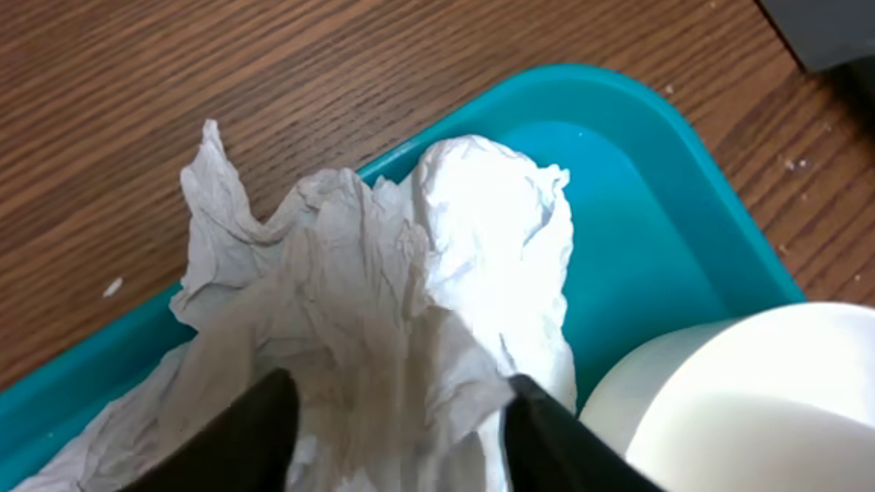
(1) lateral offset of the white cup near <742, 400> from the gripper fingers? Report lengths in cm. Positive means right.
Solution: 8.2
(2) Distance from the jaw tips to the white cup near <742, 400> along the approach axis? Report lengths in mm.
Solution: 15
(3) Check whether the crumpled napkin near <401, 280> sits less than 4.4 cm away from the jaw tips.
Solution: Yes.
